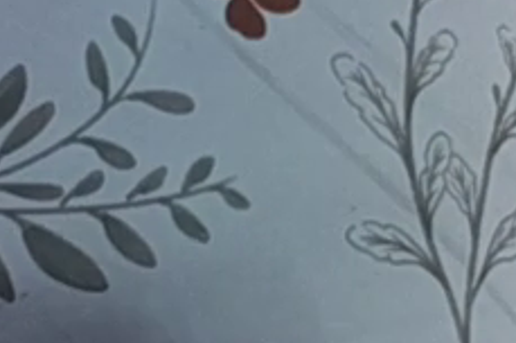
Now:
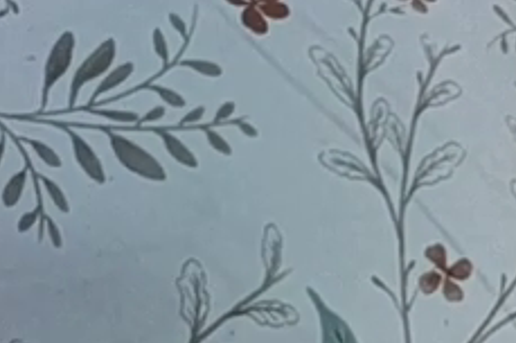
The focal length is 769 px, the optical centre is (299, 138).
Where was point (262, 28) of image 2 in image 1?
[258, 29]
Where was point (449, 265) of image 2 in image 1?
out of view
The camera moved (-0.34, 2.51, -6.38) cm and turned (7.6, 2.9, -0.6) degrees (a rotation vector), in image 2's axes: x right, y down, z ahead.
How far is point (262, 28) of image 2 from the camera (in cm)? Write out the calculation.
Match in image 1: (258, 29)
Lens distortion: small
Without the rotation = (258, 29) rotated by (-7.6, -2.9, 0.6) degrees = (220, 131)
Shift in y = 131 - 28 = 103 px
Pixels from centre = 131 - 138 = -7 px
Depth = (focal length · move down - pixels from centre · move ahead) / shift = (769 · 2.51 - (-7) · (-6.38)) / 103 = (1930.19 - 44.66) / 103 = 1885.53 / 103 = 18.3 cm
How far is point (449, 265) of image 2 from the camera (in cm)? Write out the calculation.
Match in image 1: out of view, so can't triangulate
Depth by eye ≈ 17.7 cm
